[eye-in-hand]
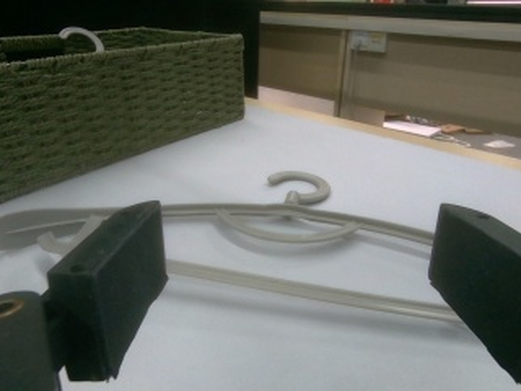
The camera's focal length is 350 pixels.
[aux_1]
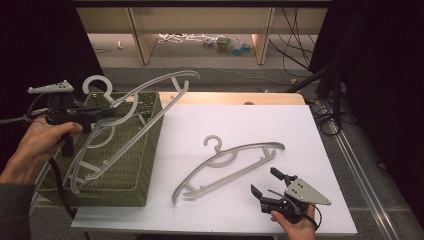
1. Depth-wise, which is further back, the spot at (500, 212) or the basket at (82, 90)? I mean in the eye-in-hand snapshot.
basket at (82, 90)
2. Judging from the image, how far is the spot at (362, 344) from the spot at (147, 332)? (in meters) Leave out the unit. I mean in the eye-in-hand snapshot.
0.122
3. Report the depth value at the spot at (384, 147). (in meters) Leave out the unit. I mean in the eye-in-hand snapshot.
0.424
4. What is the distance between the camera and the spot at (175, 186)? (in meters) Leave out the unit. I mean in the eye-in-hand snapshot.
0.354
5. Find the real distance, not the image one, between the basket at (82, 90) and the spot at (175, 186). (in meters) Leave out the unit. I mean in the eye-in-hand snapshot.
0.132
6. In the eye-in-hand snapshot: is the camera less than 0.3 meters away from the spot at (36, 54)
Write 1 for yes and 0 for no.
0
